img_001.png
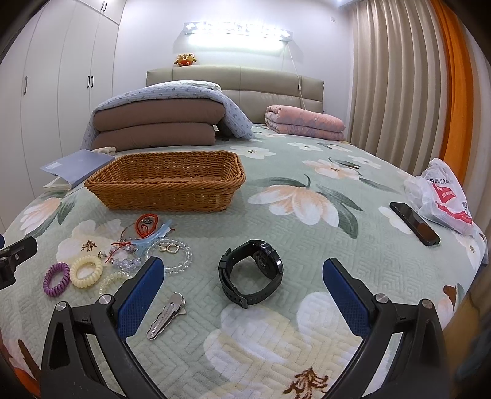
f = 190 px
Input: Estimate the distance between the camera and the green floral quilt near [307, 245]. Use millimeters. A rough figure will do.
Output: About 243 mm.
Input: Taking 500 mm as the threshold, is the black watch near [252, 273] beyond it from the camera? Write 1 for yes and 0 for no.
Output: 0
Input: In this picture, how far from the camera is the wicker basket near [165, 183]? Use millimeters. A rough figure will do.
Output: About 245 mm.
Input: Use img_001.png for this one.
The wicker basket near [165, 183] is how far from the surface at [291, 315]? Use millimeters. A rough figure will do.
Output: About 223 mm.
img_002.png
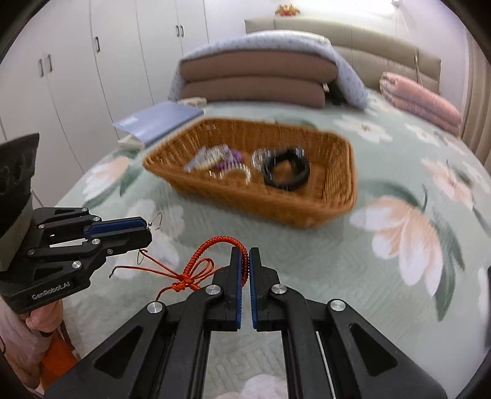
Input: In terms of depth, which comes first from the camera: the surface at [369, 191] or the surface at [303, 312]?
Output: The surface at [303, 312].
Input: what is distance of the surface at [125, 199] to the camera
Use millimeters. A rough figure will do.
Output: About 286 mm.
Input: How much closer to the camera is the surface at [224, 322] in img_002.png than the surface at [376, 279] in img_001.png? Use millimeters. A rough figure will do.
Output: 122 mm.
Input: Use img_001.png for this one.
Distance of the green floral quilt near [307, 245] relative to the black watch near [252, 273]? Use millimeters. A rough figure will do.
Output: About 90 mm.
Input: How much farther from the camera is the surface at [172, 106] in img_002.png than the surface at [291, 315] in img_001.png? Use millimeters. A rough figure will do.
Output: 402 mm.
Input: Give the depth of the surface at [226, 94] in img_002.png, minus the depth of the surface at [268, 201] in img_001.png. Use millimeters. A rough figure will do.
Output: 293 mm.
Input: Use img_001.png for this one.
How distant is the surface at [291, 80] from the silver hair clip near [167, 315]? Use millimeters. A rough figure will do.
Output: About 2056 mm.
